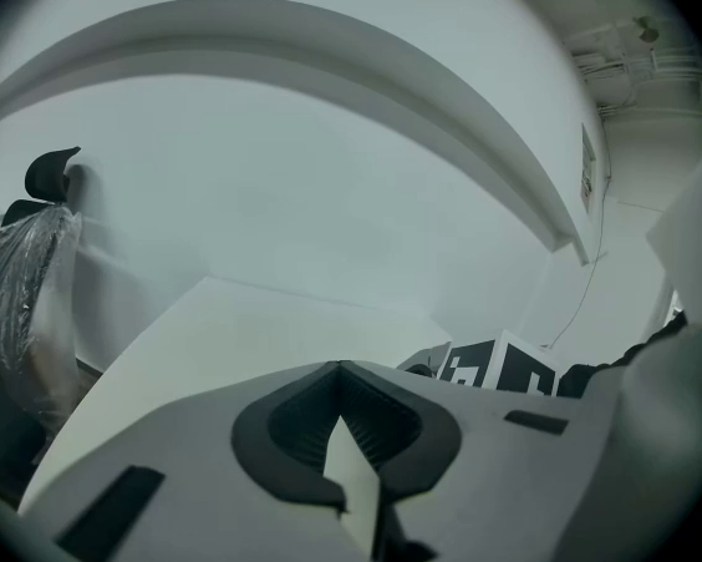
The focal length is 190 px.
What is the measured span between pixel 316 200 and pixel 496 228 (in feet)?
2.479

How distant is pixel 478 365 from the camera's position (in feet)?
0.338

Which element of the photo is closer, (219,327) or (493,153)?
(219,327)

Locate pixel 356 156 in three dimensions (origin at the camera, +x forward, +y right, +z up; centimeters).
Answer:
(45.8, 1.9, 34.4)

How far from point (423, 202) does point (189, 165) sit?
27.52 inches

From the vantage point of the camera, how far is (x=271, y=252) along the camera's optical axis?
49.4 cm

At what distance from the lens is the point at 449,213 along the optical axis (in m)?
0.601

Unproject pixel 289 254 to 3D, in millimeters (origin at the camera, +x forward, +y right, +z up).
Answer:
(510, -175, 74)

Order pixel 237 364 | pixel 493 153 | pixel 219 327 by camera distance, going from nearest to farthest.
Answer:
pixel 237 364, pixel 219 327, pixel 493 153

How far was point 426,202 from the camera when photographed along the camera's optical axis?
22.16 inches

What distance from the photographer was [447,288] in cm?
72.0

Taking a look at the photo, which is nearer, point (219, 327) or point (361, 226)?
point (219, 327)

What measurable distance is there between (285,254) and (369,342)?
325mm

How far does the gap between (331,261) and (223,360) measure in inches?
15.09

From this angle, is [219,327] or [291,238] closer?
[219,327]

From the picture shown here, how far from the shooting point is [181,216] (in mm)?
385

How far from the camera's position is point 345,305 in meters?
0.595

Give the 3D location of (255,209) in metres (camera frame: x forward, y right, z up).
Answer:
(0.441, -0.252, 0.188)

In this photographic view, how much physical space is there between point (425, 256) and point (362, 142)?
0.416 metres

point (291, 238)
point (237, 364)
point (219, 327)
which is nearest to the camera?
point (237, 364)

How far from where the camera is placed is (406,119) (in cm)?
44.8

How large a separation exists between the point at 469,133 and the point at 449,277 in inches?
21.70

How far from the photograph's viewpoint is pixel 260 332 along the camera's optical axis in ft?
1.134
